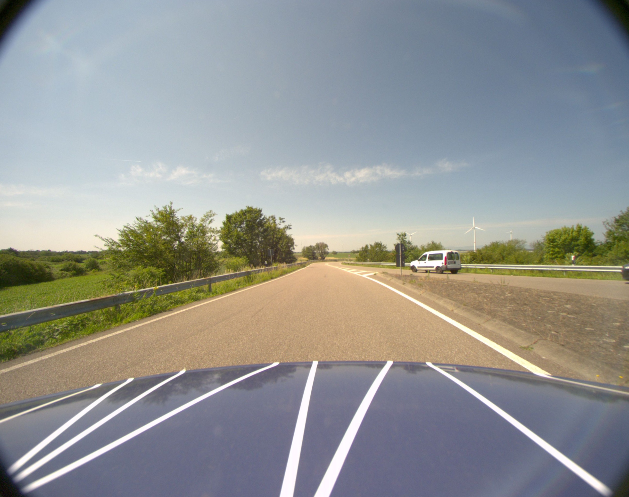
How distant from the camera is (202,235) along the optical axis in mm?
17569

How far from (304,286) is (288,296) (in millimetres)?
2596

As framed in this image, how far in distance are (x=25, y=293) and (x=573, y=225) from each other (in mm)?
112090

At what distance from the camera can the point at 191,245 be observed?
1525 cm

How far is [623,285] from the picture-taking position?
9279 millimetres

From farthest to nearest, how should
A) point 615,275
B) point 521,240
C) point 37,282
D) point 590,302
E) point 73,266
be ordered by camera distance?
point 521,240, point 73,266, point 37,282, point 615,275, point 590,302

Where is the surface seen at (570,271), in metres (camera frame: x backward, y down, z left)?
(-12.80, 1.18, -14.75)

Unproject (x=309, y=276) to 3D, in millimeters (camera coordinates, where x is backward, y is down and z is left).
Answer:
(-16996, 1972, 459)

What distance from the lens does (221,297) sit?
9.28 m

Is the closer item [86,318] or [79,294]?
[86,318]

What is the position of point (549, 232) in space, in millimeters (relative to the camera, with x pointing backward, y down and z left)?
(-57266, -4793, -60533)

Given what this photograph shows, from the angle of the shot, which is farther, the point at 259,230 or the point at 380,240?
the point at 380,240

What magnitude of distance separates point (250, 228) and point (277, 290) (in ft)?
59.3

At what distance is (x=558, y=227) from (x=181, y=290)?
3201 inches

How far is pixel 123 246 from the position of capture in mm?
13728

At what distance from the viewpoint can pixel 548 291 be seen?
757cm

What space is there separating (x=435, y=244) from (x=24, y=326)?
86901mm

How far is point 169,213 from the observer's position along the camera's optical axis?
13.3 meters

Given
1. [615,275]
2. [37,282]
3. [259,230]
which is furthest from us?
[37,282]

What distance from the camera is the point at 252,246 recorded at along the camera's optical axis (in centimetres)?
2668

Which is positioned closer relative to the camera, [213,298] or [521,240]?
[213,298]

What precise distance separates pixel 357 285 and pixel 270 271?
904 centimetres

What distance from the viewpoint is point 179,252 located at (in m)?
13.9
